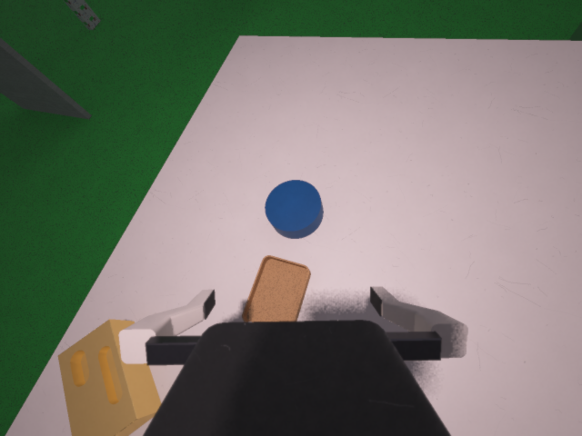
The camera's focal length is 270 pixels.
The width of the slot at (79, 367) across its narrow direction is 16 millimetres.
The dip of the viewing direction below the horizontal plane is 63°.
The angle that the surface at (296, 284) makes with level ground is 0°.
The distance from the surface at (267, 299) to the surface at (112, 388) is 154 millimetres.
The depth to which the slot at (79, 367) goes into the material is 11 millimetres.
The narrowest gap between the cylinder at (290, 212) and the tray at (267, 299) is 25 millimetres.
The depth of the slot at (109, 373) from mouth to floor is 9 millimetres.
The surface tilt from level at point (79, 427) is 0°.
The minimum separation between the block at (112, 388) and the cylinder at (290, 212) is 177 millimetres.
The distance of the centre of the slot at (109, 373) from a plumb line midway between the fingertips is 185 millimetres.
